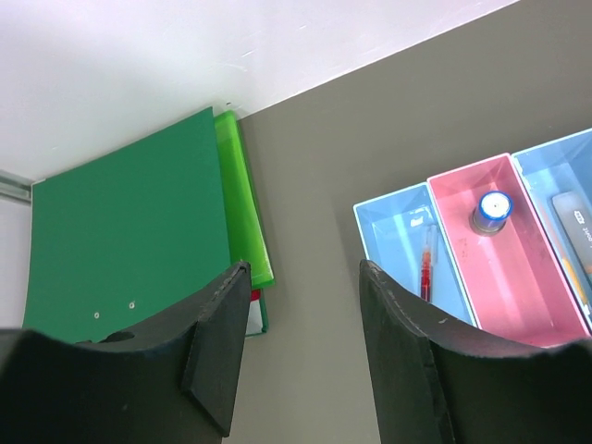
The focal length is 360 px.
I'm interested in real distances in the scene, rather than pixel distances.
The point at [139, 349] and the point at [417, 115] sit about 0.433m from each other.
Looking through the camera, the point at [150, 242] is about 0.430m away.
From the lens, the point at [80, 52] is about 0.368m away.
Along the camera's viewing axis, the point at [409, 319] is 0.085m out.
In this image, the depth of the point at [12, 167] is roughly 0.513m.
